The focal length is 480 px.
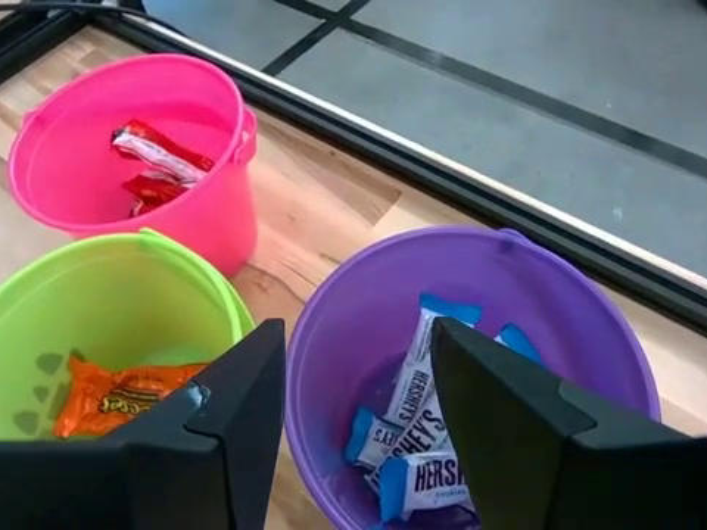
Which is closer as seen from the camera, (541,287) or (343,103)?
(541,287)

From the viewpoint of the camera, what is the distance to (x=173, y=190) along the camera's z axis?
34.6 centimetres

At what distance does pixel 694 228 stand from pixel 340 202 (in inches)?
52.28

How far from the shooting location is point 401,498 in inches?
9.00

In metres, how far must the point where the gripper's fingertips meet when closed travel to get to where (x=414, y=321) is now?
0.183

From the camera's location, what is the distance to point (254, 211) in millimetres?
362

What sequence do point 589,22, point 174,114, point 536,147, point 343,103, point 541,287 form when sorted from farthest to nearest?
point 589,22 > point 343,103 > point 536,147 > point 174,114 > point 541,287

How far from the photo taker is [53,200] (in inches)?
11.79

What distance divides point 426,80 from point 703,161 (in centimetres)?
88.4

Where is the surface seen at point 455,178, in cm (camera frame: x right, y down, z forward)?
(7.8, -6.6, 37.3)

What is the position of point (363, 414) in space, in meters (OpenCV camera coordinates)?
(0.005, 0.089, 0.288)

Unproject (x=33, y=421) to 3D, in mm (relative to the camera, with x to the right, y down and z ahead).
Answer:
(-178, 87, 255)

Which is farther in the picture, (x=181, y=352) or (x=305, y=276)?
(x=305, y=276)

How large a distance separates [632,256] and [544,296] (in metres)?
0.134

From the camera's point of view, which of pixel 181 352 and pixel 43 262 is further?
pixel 181 352

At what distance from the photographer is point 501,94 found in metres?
1.652

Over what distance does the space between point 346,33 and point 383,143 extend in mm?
1707

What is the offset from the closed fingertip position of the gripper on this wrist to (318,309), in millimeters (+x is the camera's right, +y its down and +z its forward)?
(-20, 2, 109)

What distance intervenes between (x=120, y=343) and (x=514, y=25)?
6.441 feet

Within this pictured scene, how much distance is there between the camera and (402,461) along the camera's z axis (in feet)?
0.768

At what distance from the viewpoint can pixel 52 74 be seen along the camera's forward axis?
0.504m

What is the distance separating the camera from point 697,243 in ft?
4.320

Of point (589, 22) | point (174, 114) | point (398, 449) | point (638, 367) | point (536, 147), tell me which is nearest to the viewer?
point (638, 367)

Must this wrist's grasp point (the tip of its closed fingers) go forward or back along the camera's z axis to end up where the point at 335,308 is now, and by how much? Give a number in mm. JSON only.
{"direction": "forward", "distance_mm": 122}

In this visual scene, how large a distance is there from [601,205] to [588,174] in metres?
0.116

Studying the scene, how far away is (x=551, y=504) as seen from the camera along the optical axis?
66mm

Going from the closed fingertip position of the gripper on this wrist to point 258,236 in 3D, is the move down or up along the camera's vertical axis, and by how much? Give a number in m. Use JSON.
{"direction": "up", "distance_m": 0.041}
